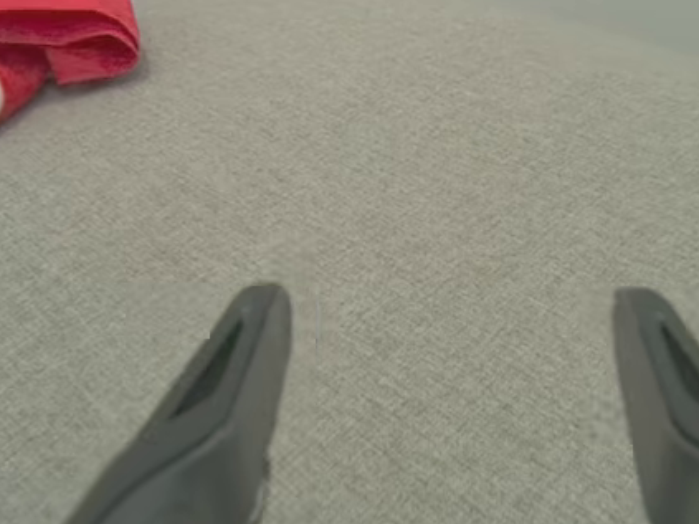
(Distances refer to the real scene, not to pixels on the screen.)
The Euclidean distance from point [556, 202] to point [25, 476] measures 18.4 cm.
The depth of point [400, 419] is 21.4 cm.
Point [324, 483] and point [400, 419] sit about 2.6 cm from each other.
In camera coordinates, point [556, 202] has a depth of 28.0 cm.
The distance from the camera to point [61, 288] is 27.9 cm.
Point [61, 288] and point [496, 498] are 16.3 cm apart.
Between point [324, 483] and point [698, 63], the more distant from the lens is point [698, 63].
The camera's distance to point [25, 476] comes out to 22.2 cm.
